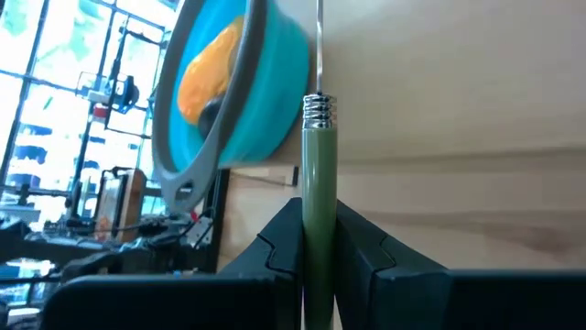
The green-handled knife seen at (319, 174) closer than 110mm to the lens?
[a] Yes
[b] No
a
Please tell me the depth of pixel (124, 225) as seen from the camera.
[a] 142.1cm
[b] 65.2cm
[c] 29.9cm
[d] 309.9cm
a
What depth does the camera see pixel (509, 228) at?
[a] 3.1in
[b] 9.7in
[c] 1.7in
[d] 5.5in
b
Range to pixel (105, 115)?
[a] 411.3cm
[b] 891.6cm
a
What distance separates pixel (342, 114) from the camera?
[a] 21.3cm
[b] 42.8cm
a
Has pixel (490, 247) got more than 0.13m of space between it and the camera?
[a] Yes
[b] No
a
